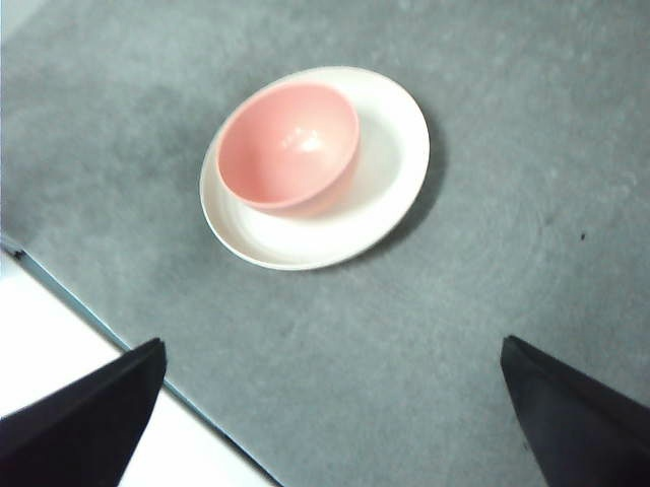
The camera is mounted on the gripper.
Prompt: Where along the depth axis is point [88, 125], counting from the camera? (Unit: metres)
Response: 0.523 m

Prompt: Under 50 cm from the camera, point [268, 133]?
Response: yep

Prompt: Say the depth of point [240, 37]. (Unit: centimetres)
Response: 52.1 cm

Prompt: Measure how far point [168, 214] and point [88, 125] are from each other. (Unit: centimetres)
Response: 18.3 cm

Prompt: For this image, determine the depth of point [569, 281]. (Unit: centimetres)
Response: 31.3 cm

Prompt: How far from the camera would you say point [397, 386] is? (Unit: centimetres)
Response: 31.3 cm

